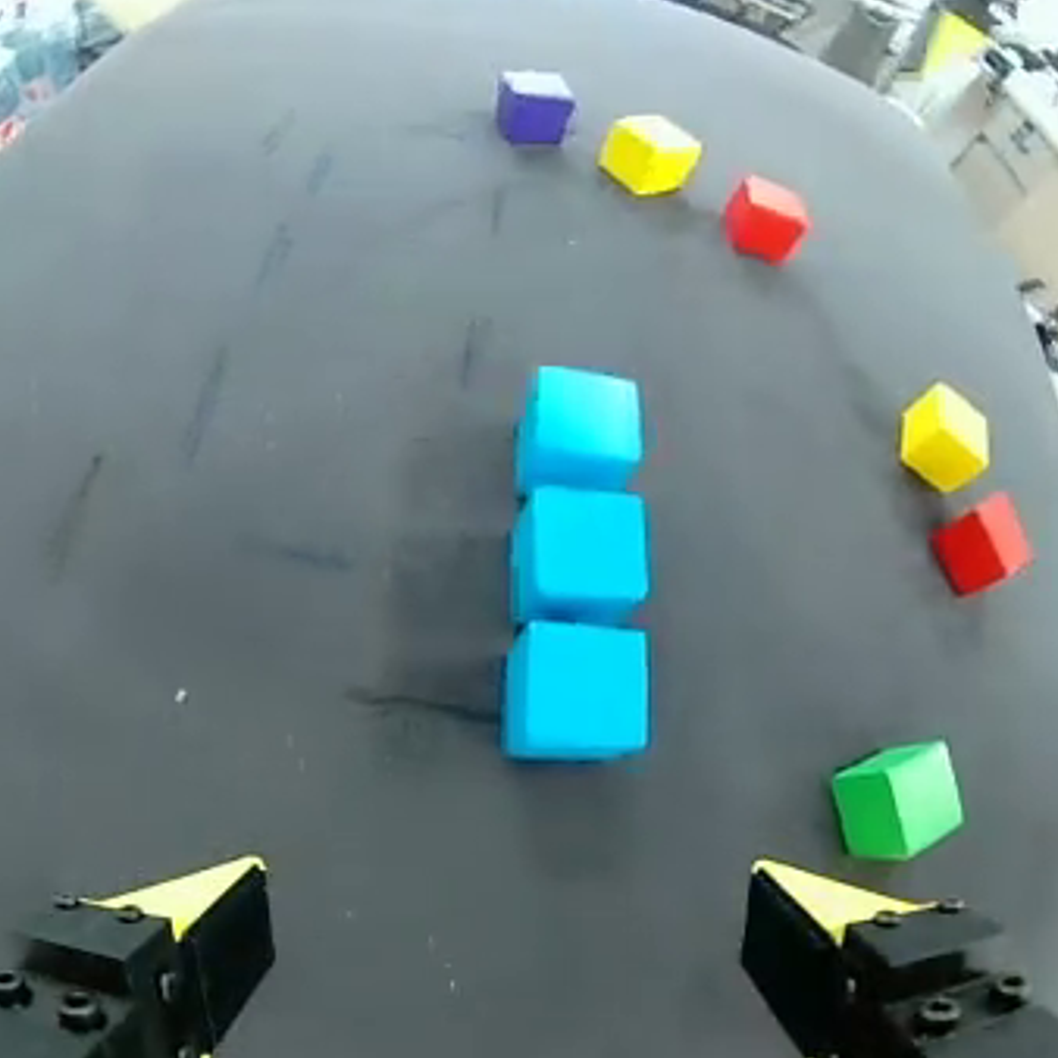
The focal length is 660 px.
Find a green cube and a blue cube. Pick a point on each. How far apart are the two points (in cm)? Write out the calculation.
Green cube: pixel (896, 796), depth ≈ 16.8 cm
Blue cube: pixel (577, 680), depth ≈ 16.0 cm
Difference across the image ≈ 10.6 cm
Depth difference = 16.8 − 16.0 = 0.8 cm
Distance = √(difference across the image² + depth difference²) = √(10.6² + 0.8²) = 10.6 cm
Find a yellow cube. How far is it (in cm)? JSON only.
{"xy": [946, 436], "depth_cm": 22.2}
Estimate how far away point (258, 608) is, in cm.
17.9
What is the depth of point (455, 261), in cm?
23.0
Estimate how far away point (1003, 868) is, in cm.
20.1
